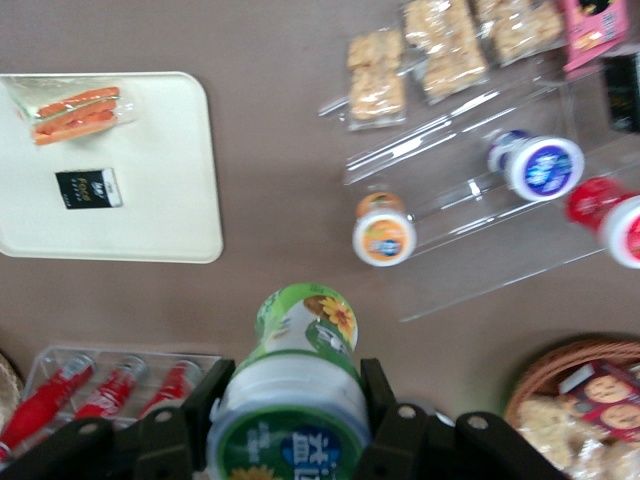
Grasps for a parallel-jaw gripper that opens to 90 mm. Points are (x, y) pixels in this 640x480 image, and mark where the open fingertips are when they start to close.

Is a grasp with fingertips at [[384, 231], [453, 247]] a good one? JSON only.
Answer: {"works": false, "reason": "finger_hits_object"}

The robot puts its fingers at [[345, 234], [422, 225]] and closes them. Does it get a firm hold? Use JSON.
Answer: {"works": true}

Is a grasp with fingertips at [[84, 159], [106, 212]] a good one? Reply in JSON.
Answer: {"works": true}

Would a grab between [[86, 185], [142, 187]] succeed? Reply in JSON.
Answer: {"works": false, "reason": "finger_hits_object"}

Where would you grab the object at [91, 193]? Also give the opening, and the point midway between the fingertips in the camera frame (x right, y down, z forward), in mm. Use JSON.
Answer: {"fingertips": [[86, 160], [100, 211]], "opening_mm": 74, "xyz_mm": [-333, -78, 552]}

